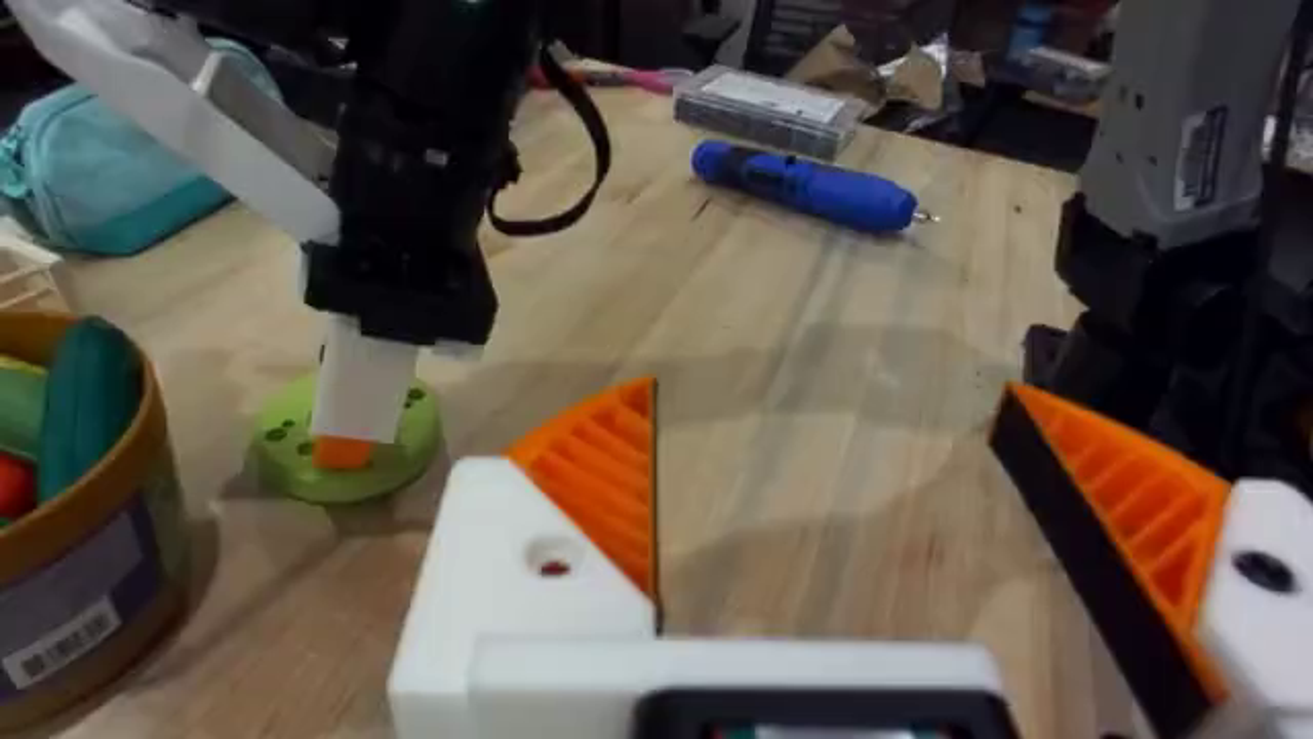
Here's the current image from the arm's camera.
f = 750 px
- Can you estimate how long the blue screwdriver is? A rough figure will do.
- 21cm
- How far off is the blue screwdriver located at (805, 187) from the grey box located at (770, 107)? A rough figure will do.
- 18cm
- Given the blue screwdriver and the grey box, return the one closer to the camera.
- The blue screwdriver
- Tell me the width of the blue screwdriver in the real world. A rough figure will do.
- 4cm
